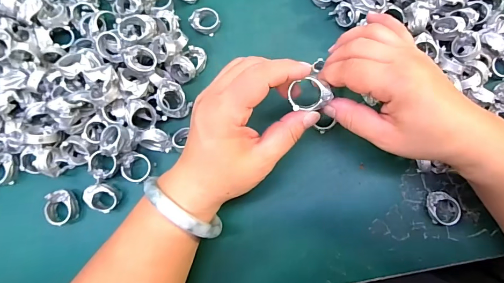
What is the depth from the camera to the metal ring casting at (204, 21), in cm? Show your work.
Edges: (188, 22), (220, 22)
True size across the line of sight: about 3.2 cm
Size in pixels = 220 - 188 = 32 px
Focal length: about 330 px
Depth = focal length * true size / size in pixels = 330 * 3.2 / 32 = 33.0 cm
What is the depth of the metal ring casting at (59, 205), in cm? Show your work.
Edges: (62, 189), (62, 226)
True size across the line of sight: about 3.3 cm
Size in pixels = 226 - 189 = 37 px
Depth = focal length * true size / size in pixels = 330 * 3.3 / 37 = 29.4 cm
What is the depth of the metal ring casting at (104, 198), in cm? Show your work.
Edges: (82, 197), (121, 197)
True size across the line of sight: about 3.5 cm
Size in pixels = 121 - 82 = 39 px
Depth = focal length * true size / size in pixels = 330 * 3.5 / 39 = 29.6 cm
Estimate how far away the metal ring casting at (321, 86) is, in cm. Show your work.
Edges: (287, 95), (333, 95)
True size across the line of sight: about 3.4 cm
Size in pixels = 333 - 287 = 46 px
Depth = focal length * true size / size in pixels = 330 * 3.4 / 46 = 24.4 cm
